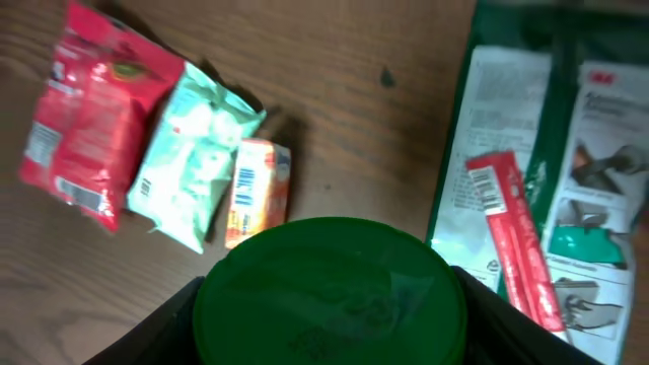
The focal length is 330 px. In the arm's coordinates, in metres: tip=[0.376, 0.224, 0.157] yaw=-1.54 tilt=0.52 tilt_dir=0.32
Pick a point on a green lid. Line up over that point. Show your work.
Green lid: at (332, 292)
Going straight down, the gripper lands at: (320, 301)
Offset right in the picture ≈ 0.006 m
Offset up in the picture ≈ 0.008 m
Picture right, in the arm's axes = (cos(yaw), sin(yaw)) = (cos(-1.54), sin(-1.54)) = (0.031, -1.000)
Picture up, in the arm's axes = (-sin(yaw), cos(yaw)) = (1.000, 0.031)
Move = offset right * picture right + offset up * picture up = 0.006 * (0.031, -1.000) + 0.008 * (1.000, 0.031) = (0.008, -0.006) m
Goal = tip + move = (0.376, 0.224) + (0.008, -0.006) = (0.384, 0.218) m
Length of the move = sqrt(0.008^2 + (-0.006)^2) = 0.010 m
Lined up to begin with (within 0.02 m)? 0.010 < 0.02, so yes
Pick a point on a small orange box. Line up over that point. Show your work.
Small orange box: at (262, 170)
Going straight down, the gripper lands at: (320, 301)
Offset right in the picture ≈ -0.056 m
Offset up in the picture ≈ 0.050 m
Picture right, in the arm's axes = (cos(yaw), sin(yaw)) = (cos(-1.54), sin(-1.54)) = (0.031, -1.000)
Picture up, in the arm's axes = (-sin(yaw), cos(yaw)) = (1.000, 0.031)
Move = offset right * picture right + offset up * picture up = -0.056 * (0.031, -1.000) + 0.050 * (1.000, 0.031) = (0.048, 0.058) m
Goal = tip + move = (0.376, 0.224) + (0.048, 0.058) = (0.424, 0.282) m
Length of the move = sqrt(0.048^2 + 0.058^2) = 0.075 m
Lined up to begin with (within 0.02 m)? 0.075 >= 0.02, so no
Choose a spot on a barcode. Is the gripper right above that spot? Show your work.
Barcode: at (483, 175)
Going straight down, the gripper lands at: (320, 301)
Offset right in the picture ≈ 0.089 m
Offset up in the picture ≈ 0.048 m
Picture right, in the arm's axes = (cos(yaw), sin(yaw)) = (cos(-1.54), sin(-1.54)) = (0.031, -1.000)
Picture up, in the arm's axes = (-sin(yaw), cos(yaw)) = (1.000, 0.031)
Move = offset right * picture right + offset up * picture up = 0.089 * (0.031, -1.000) + 0.048 * (1.000, 0.031) = (0.051, -0.088) m
Goal = tip + move = (0.376, 0.224) + (0.051, -0.088) = (0.427, 0.136) m
Length of the move = sqrt(0.051^2 + (-0.088)^2) = 0.102 m
Lined up (within 0.02 m)? 0.102 >= 0.02, so no
